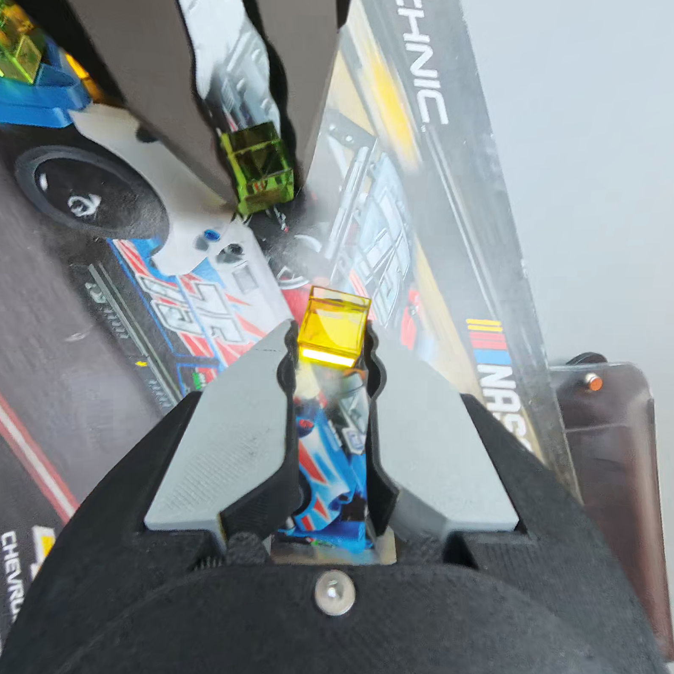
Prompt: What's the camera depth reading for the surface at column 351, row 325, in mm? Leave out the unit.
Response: 132

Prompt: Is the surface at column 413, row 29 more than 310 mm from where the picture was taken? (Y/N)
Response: N

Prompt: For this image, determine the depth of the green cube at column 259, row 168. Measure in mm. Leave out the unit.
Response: 152

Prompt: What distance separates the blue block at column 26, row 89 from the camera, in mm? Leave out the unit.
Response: 161

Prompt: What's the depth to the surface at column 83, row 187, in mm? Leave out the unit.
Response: 160

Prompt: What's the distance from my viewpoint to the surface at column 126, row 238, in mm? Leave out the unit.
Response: 160

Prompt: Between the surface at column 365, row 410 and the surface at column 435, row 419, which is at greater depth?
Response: surface at column 365, row 410

